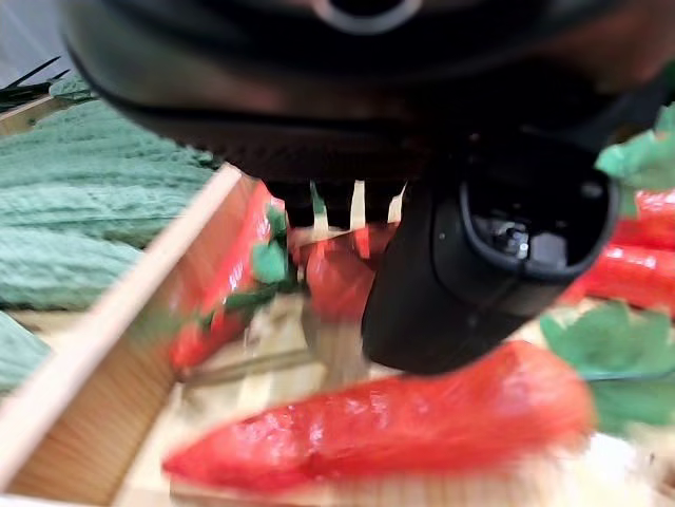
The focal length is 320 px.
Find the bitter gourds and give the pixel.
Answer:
[96,201]

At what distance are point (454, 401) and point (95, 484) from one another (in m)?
0.119

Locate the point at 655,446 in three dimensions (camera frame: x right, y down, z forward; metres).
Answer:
(0.098, 0.059, 0.103)

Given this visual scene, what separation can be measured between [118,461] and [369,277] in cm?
11.2

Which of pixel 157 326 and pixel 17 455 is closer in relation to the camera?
pixel 17 455

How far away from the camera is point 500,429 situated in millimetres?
99

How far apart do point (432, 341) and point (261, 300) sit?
11.3 centimetres

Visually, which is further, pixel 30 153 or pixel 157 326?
pixel 30 153

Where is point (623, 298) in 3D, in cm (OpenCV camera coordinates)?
(12.3, 1.5, 14.7)

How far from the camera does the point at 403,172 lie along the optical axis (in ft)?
0.213

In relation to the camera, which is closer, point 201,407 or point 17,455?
point 17,455

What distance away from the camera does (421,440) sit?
0.325ft

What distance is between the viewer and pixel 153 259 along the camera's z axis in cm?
14.0

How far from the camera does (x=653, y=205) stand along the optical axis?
16.4 cm

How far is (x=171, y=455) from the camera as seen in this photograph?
0.327 ft

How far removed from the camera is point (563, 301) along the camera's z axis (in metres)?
0.150

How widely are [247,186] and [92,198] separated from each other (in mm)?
98

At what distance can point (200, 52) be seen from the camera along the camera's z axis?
0.038 m
